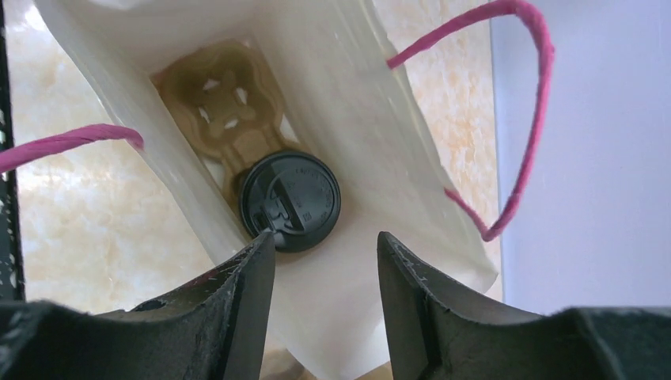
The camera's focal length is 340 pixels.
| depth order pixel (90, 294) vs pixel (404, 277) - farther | pixel (90, 294) |
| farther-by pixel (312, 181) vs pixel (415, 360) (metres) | 0.220 |
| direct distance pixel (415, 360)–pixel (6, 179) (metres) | 0.377 |
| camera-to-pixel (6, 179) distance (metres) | 0.296 |
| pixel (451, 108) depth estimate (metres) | 0.601 |
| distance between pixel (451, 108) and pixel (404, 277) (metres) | 0.562 |
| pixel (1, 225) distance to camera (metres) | 0.294 |
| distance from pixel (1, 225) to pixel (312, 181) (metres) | 0.272 |
